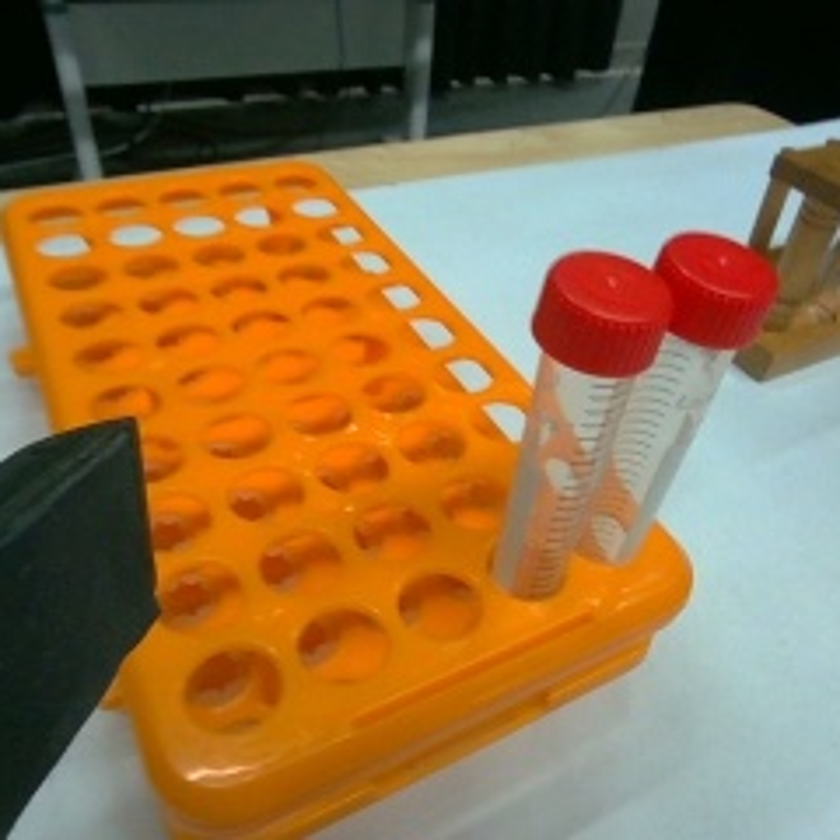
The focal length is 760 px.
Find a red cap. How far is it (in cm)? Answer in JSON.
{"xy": [600, 320], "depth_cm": 11.5}
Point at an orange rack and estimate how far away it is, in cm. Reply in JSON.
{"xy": [239, 323], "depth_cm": 23.4}
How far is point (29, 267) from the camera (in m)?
0.243
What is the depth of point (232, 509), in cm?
17.8
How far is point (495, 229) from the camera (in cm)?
39.7
